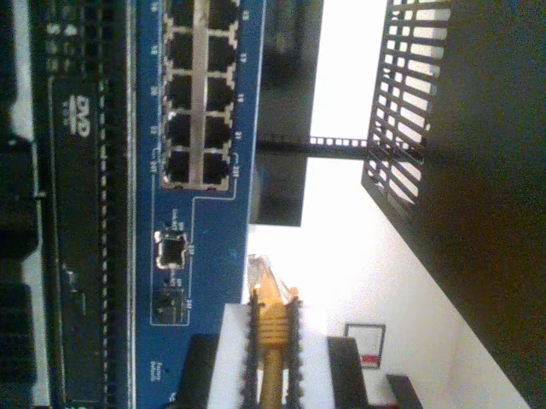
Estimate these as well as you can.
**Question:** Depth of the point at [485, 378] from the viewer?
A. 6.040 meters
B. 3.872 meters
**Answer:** B.

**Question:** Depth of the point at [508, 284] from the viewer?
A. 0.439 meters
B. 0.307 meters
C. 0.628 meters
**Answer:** B.

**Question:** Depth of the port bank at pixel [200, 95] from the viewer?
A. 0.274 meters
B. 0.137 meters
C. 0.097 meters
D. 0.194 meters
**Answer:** D.

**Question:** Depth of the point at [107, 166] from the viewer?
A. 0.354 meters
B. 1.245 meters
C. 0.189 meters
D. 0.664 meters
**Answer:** C.

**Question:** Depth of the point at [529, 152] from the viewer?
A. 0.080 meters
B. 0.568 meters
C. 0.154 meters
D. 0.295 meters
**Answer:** D.

